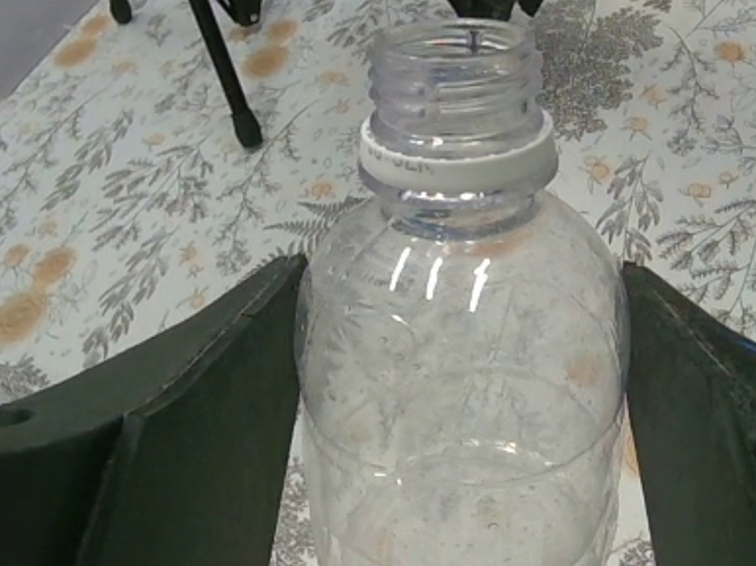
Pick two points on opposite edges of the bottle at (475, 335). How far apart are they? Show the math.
Actual size ≈ 5.5 cm
Edge pixels: (298, 335), (625, 335)
Size in pixels = 625 − 298 = 327 px
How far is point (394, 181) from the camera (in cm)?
11.5
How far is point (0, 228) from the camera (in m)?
0.558
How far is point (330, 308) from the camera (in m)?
0.124
